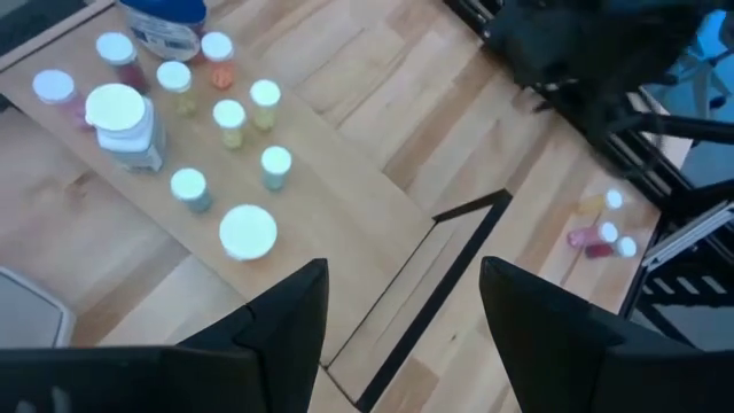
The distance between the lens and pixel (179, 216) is 35.3cm.
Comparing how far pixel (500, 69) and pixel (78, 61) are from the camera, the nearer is pixel (78, 61).
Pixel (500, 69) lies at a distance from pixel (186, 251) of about 51.1cm.
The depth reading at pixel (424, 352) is 44.0cm.
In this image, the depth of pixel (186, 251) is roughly 38.8cm.
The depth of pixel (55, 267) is 35.1cm.
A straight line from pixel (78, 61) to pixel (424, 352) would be 47.7cm long.
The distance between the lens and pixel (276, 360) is 6.5cm.
